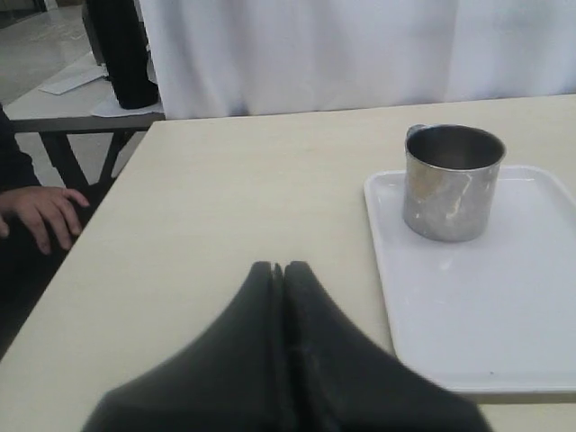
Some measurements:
1. Camera-to-spot at (172, 176) range?
A. 0.58m
B. 0.29m
A. 0.58m
2. Straight-line distance, the spot at (491, 280) to the spot at (416, 319)?
A. 0.08m
B. 0.17m
A. 0.08m
3. In this picture, how far from the camera is the spot at (262, 184)?
A. 0.54m
B. 0.12m
C. 0.20m
D. 0.33m
A. 0.54m
4. Estimate the distance that separates the spot at (479, 85) and the spot at (562, 326).
A. 0.45m
B. 1.78m
C. 0.89m
A. 0.45m
